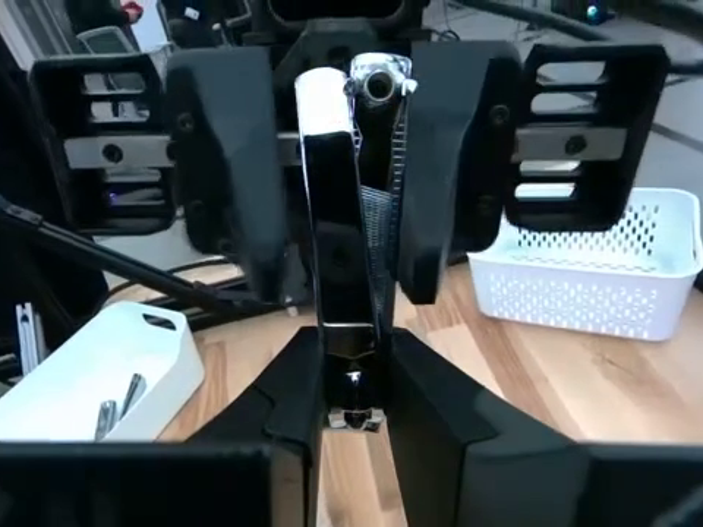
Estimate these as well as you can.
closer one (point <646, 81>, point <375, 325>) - point <375, 325>
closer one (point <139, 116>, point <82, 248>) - point <139, 116>
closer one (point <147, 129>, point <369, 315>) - point <369, 315>
